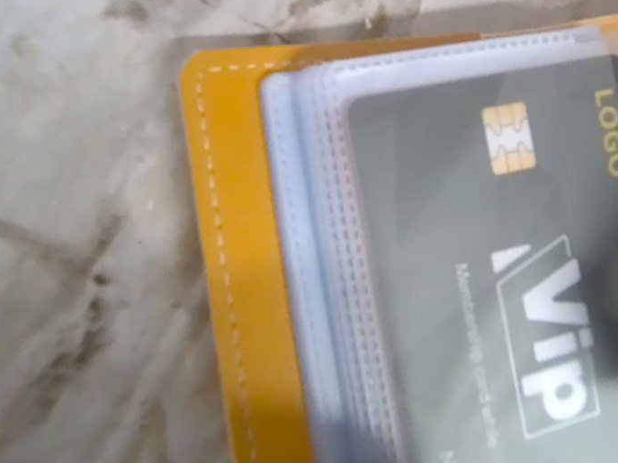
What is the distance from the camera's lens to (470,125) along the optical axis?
101mm

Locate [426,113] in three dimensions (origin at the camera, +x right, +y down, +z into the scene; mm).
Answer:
(20, -19, 100)

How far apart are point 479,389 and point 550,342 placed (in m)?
0.01

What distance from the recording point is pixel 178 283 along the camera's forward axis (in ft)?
0.35

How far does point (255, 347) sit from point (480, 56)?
0.06 metres

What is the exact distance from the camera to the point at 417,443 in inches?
3.90

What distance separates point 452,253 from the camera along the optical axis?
0.10 m

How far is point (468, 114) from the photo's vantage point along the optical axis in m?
0.10

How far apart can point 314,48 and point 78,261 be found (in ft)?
0.17

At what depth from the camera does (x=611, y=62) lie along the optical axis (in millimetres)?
105

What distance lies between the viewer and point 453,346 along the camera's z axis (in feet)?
0.33

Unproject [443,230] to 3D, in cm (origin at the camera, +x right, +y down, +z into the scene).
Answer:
(2.3, 0.0, 10.0)

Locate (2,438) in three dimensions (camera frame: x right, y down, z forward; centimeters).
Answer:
(-4.5, 2.8, 10.0)

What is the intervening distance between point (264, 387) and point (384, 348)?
0.067 ft

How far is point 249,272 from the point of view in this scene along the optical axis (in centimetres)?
10.3

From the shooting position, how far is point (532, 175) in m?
0.10

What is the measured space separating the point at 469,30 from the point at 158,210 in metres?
0.07
